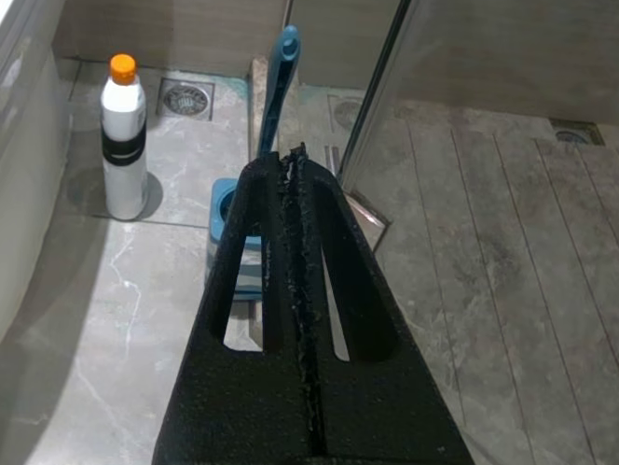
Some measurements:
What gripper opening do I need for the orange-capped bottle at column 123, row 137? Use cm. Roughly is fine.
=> 5
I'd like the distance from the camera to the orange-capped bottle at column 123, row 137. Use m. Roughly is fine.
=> 0.72
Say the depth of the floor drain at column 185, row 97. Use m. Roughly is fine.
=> 0.99
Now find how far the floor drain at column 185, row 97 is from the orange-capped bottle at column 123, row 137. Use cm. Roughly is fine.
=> 29
